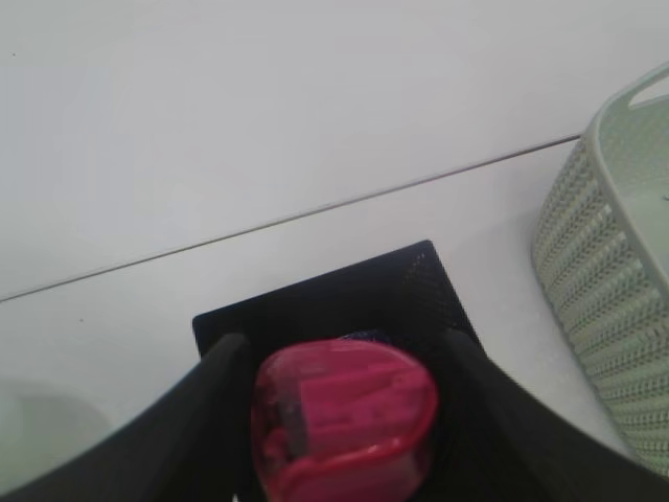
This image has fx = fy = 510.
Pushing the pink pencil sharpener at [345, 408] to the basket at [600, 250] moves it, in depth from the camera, farther
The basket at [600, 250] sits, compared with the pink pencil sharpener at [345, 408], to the right in the photo.
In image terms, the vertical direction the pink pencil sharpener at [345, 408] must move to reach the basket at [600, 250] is up.
